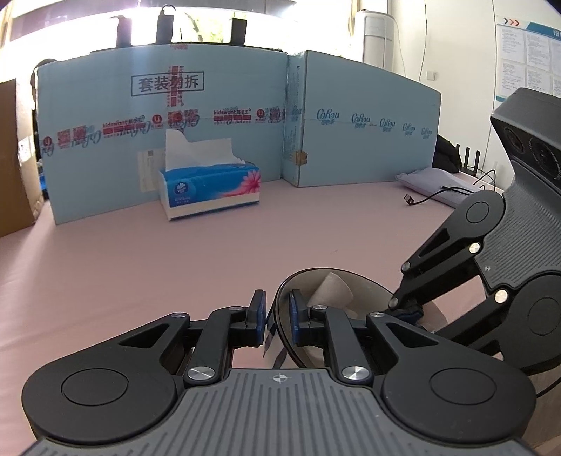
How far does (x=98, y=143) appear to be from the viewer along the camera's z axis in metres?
0.329

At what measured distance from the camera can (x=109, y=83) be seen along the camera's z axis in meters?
0.296

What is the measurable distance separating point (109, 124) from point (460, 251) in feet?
1.530

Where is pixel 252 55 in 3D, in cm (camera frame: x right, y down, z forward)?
(-5.1, -33.3, 40.3)

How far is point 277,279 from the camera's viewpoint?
265 mm

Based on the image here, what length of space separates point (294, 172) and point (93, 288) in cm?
41.2

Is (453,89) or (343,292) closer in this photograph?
(343,292)

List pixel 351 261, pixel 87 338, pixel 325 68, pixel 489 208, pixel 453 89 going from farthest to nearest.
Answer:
pixel 453 89
pixel 325 68
pixel 351 261
pixel 87 338
pixel 489 208

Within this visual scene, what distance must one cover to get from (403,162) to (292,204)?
366 mm

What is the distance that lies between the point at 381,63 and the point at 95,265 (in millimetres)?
2192

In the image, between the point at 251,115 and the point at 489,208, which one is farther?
the point at 251,115

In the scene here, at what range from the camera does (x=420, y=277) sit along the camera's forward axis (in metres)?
0.144

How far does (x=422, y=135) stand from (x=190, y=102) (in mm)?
579

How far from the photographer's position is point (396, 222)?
40.4 centimetres

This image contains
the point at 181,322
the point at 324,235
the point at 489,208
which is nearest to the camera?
the point at 181,322

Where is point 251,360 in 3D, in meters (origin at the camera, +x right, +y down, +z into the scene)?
(-0.021, 0.092, 0.177)

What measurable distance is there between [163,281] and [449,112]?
227.2cm

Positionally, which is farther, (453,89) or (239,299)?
(453,89)

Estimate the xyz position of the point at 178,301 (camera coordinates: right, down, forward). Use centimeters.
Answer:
(-9.3, 6.1, 22.5)

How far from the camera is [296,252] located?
312 millimetres

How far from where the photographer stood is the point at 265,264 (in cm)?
28.7

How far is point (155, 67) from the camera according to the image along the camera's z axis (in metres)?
0.328

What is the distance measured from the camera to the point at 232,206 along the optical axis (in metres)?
0.418
